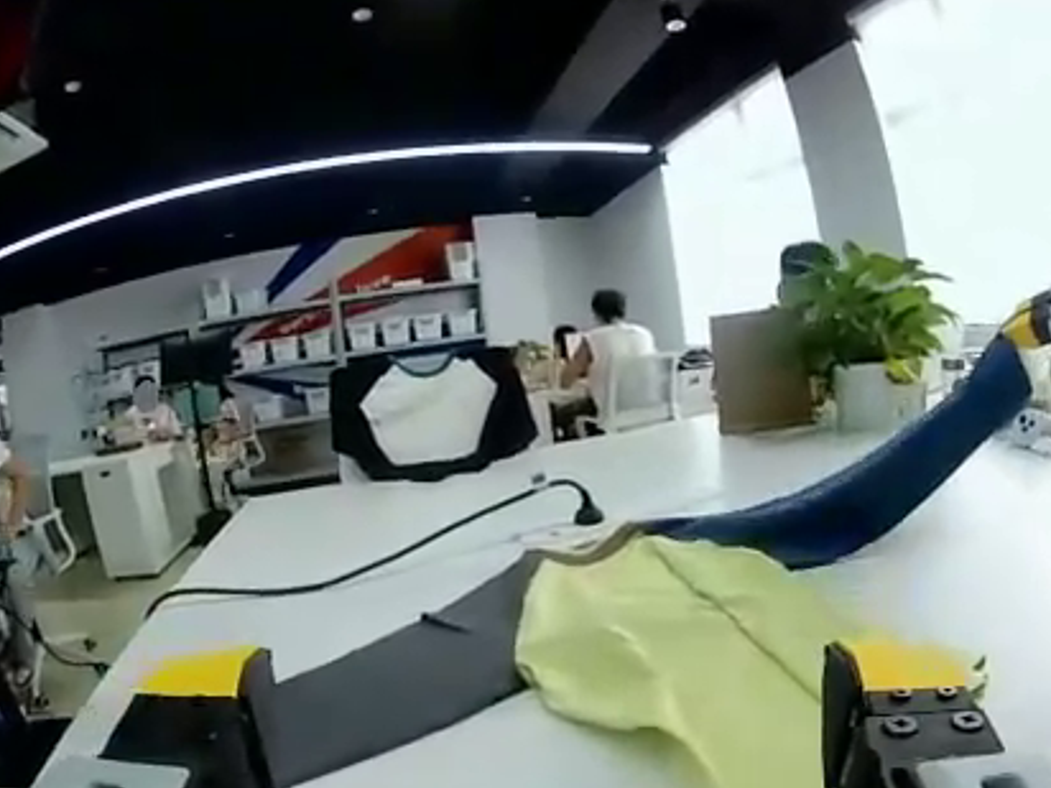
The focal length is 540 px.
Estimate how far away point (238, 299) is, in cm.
461.2
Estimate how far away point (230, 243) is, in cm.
464.4
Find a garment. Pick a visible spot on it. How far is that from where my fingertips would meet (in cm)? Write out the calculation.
Where the fingertips would meet: at (543, 621), depth ≈ 12.4 cm
Garment: at (429, 434), depth ≈ 120.7 cm
Ahead = object depth - fingertip depth = 120.7 - 12.4 = 108.3 cm
Right of the fingertips ≈ -28.3 cm
Down from the fingertips ≈ -0.4 cm
Distance = √(ahead² + right² + down²) = √(108.3² + (-28.3)² + (-0.4)²) = 111.9 cm
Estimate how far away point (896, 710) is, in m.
0.07
